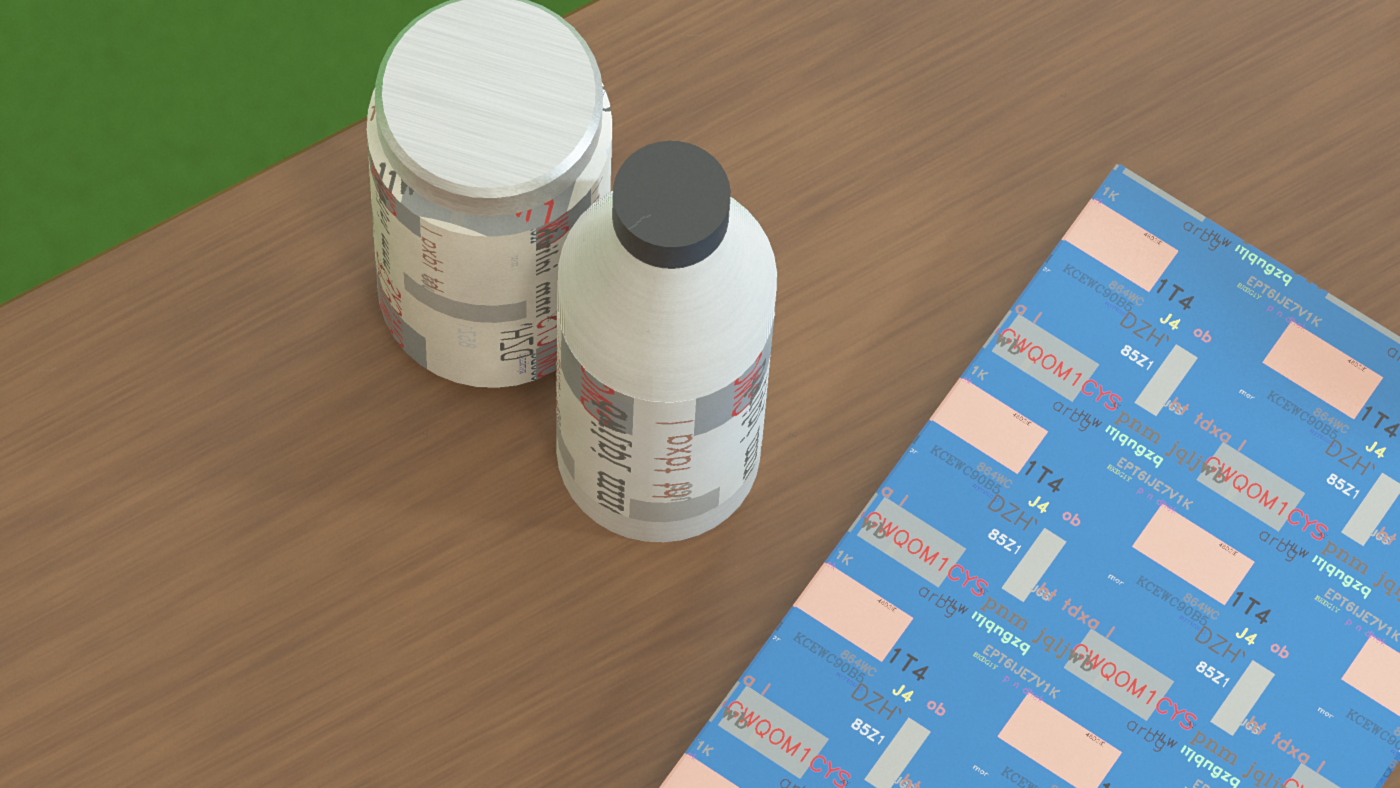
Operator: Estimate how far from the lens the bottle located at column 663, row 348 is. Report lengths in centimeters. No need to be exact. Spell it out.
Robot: One hundred thirty-nine centimetres
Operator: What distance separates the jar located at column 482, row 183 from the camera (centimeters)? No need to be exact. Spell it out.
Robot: One hundred forty centimetres
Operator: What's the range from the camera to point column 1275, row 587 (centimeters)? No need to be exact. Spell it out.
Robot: One hundred forty-seven centimetres
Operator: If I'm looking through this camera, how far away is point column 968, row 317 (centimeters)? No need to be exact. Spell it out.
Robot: One hundred fifty-three centimetres
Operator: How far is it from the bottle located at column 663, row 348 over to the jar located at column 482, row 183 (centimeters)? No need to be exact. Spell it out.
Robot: Seven centimetres
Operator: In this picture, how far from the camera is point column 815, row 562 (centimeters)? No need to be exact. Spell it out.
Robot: One hundred fifty centimetres
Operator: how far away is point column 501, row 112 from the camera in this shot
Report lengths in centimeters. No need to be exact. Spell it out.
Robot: One hundred forty-one centimetres
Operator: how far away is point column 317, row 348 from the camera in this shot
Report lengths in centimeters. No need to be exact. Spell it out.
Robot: One hundred fifty-two centimetres
